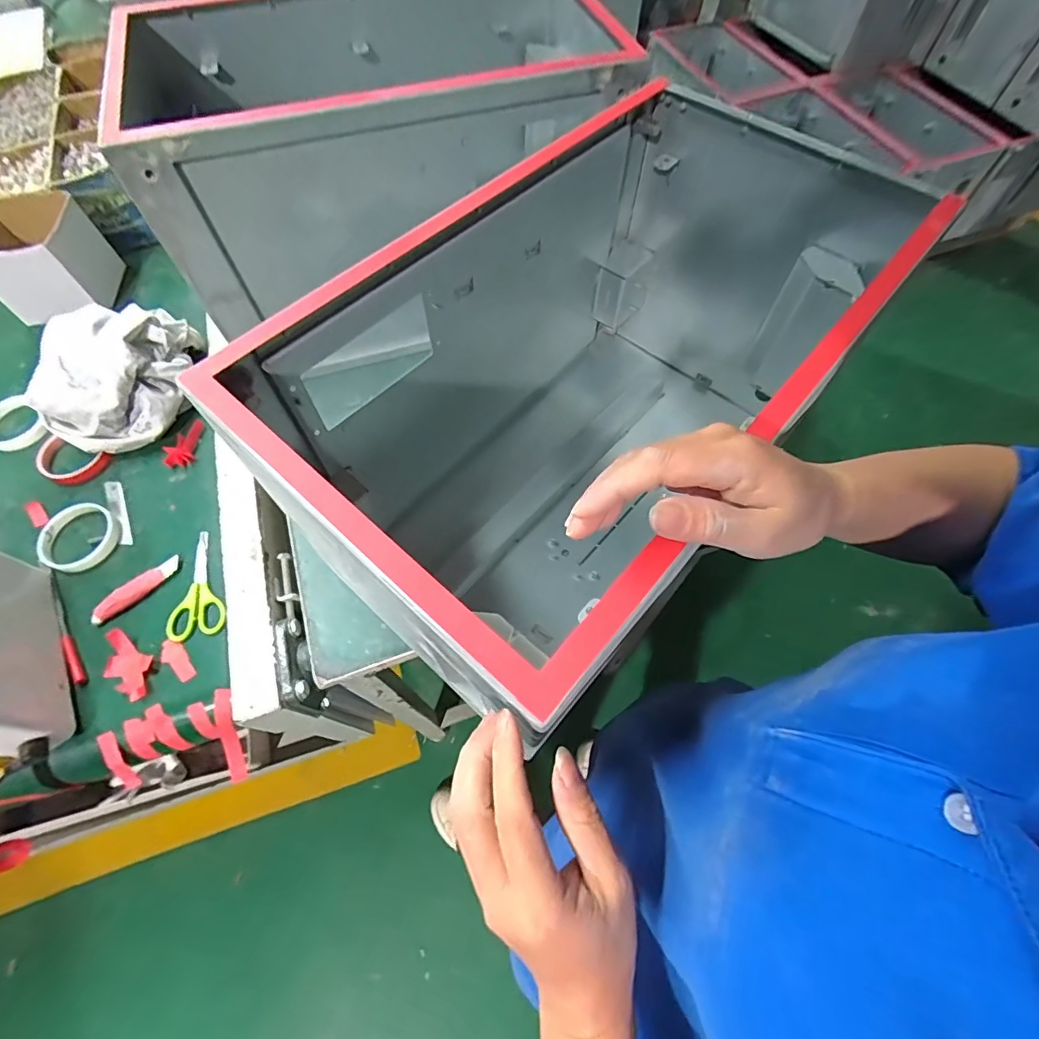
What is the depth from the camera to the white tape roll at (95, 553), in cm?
60.9
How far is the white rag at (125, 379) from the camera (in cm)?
67.4
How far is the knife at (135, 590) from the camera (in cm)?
57.7
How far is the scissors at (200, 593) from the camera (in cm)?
57.6
